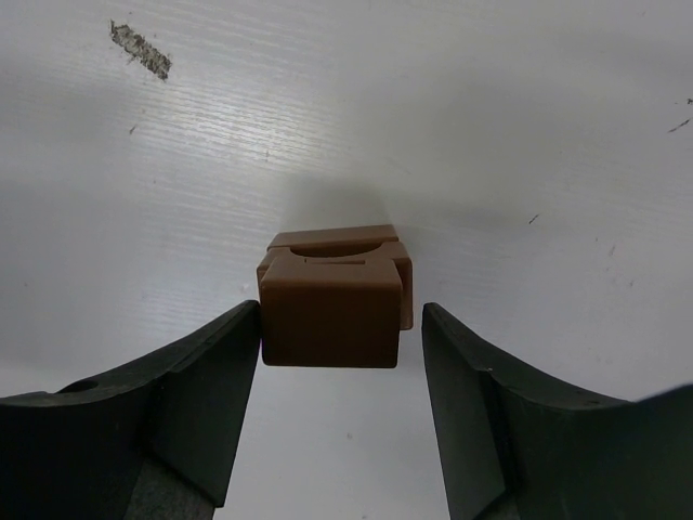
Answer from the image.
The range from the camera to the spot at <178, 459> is 83 mm.
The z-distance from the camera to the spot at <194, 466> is 91 mm.
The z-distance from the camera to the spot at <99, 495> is 63 mm.
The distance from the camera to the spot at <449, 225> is 217 mm.
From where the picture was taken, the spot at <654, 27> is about 193 mm away.
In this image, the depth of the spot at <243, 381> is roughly 128 mm.
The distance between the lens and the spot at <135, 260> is 220 mm.
